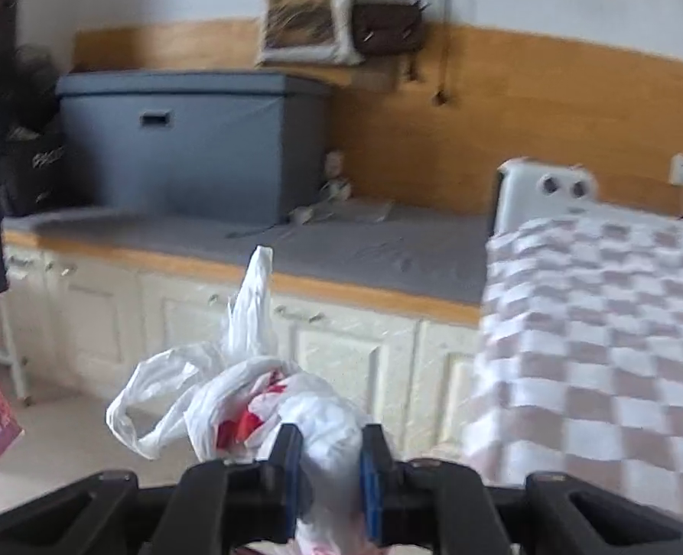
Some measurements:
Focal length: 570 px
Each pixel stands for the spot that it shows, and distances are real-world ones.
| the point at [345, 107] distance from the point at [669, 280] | 47 in |
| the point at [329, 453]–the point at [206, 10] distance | 72 in |
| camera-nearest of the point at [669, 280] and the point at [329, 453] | The point at [329, 453] |
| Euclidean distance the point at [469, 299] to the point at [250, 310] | 36 in |
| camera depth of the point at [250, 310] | 8 in |
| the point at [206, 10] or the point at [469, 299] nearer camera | The point at [469, 299] |
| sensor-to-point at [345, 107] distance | 64 in |
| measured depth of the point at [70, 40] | 71 in |
